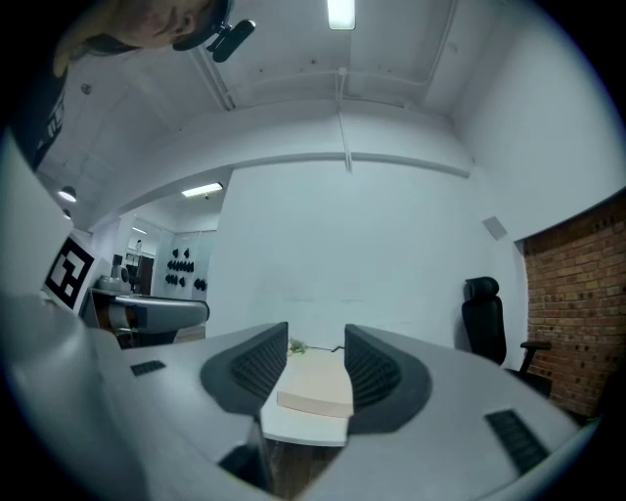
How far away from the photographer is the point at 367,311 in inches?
31.98

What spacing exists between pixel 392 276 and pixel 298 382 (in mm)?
764

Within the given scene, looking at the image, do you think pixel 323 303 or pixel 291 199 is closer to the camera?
pixel 323 303

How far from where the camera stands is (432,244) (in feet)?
2.88

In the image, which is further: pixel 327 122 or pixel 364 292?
pixel 327 122

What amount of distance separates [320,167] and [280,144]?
461mm

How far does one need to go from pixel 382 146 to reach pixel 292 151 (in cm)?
77.4

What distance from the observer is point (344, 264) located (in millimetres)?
895

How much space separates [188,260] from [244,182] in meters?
3.24

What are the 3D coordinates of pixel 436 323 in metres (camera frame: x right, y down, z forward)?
(0.790, 0.476, 0.742)

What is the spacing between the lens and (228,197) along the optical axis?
1.10 metres

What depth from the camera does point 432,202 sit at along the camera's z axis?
0.96 metres

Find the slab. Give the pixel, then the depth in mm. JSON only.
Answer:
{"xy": [318, 387], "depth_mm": 477}

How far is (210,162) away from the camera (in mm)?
1178

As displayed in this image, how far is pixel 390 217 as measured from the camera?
94.8 centimetres

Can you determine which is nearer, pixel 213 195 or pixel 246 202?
pixel 246 202

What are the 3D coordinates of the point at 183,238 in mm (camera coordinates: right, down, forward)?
(-3519, -327, 3145)

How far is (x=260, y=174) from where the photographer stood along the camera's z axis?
1.13m
